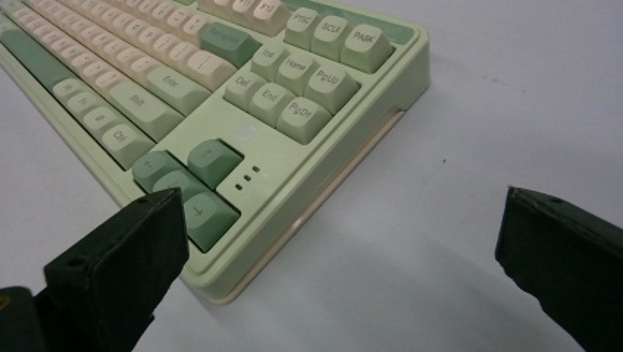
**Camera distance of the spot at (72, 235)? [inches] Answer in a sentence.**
The spot at (72, 235) has a depth from the camera of 6.2 in.

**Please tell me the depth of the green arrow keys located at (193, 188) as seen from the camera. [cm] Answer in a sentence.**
The camera sees the green arrow keys located at (193, 188) at a depth of 12.5 cm.

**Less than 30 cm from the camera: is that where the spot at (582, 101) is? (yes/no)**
yes

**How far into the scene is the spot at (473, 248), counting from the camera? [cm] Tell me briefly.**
The depth of the spot at (473, 248) is 12.0 cm.

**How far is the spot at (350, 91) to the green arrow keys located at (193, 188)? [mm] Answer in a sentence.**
The real-world distance between the spot at (350, 91) and the green arrow keys located at (193, 188) is approximately 77 mm.

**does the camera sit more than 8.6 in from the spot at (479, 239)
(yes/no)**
no

